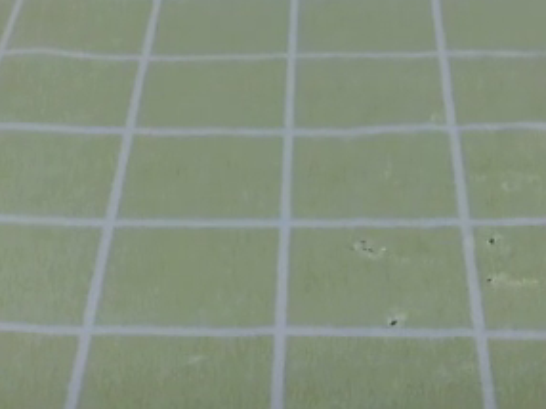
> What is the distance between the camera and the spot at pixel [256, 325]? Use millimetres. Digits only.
283
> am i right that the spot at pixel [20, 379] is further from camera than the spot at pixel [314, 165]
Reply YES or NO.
NO
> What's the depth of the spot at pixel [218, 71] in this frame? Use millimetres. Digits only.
373
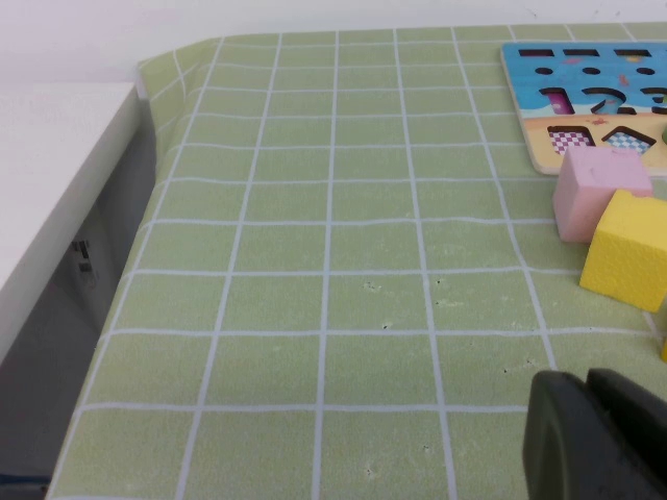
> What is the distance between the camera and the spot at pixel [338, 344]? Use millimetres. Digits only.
274
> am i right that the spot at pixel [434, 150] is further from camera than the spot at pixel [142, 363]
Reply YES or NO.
YES
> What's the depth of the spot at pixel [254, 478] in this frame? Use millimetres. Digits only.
225
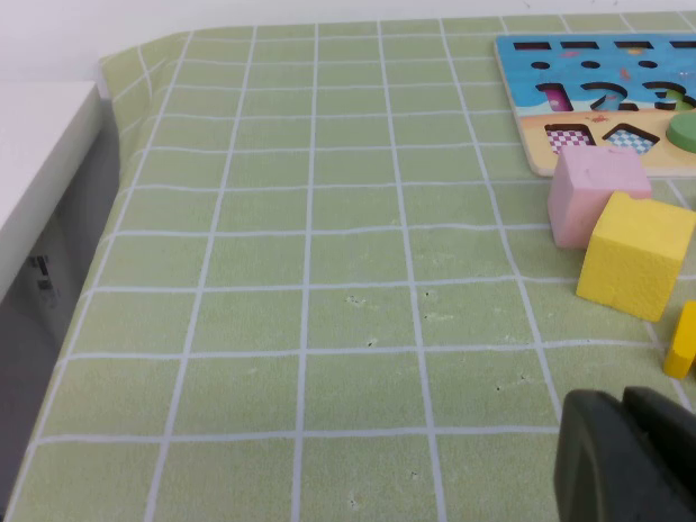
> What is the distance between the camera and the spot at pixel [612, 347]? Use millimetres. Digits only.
278
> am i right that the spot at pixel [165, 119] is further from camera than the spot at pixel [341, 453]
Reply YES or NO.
YES
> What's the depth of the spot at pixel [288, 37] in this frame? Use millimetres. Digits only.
535
